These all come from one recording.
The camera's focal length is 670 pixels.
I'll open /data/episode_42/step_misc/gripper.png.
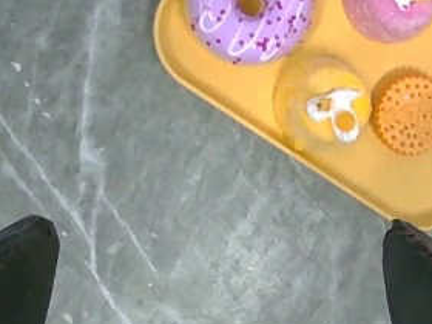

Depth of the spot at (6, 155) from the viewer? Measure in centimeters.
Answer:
36.9 cm.
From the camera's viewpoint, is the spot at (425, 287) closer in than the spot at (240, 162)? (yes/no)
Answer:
Yes.
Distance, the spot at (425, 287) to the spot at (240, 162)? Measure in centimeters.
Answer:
28.0 cm.
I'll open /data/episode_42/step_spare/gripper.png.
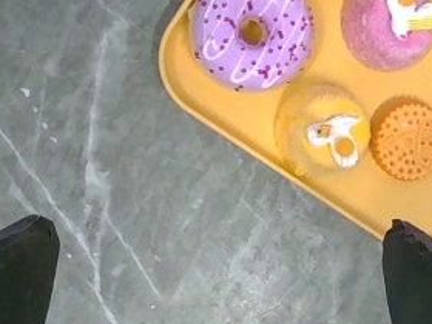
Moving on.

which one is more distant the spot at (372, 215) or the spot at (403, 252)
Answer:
The spot at (372, 215).
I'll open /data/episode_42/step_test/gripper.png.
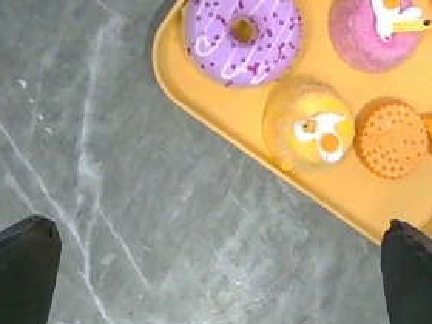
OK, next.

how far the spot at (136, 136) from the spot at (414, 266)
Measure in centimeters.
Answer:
29.7 cm.
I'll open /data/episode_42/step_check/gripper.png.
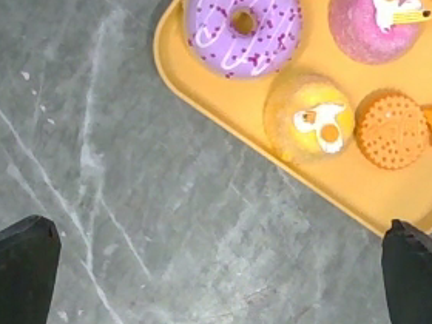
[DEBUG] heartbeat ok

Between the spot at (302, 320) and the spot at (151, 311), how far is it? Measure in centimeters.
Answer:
9.8 cm.
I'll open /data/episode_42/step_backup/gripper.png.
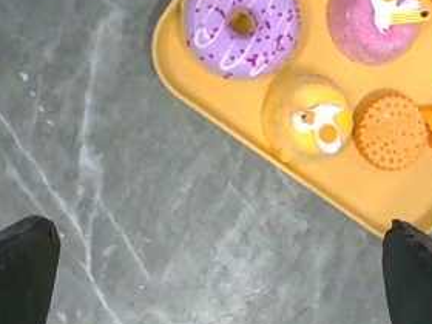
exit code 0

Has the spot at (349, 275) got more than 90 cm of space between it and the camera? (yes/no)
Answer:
No.
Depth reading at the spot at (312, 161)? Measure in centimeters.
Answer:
39.9 cm.
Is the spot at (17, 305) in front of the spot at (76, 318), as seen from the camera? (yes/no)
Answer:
Yes.
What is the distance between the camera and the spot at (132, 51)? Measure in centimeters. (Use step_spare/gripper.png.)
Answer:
38.3 cm.
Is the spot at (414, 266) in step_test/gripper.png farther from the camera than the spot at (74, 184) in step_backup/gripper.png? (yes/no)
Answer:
No.
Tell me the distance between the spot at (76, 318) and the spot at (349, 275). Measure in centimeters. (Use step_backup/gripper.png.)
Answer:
17.6 cm.
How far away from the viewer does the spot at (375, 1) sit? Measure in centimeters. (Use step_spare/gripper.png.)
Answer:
37.3 cm.
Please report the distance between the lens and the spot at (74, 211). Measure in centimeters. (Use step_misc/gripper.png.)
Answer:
37.9 cm.
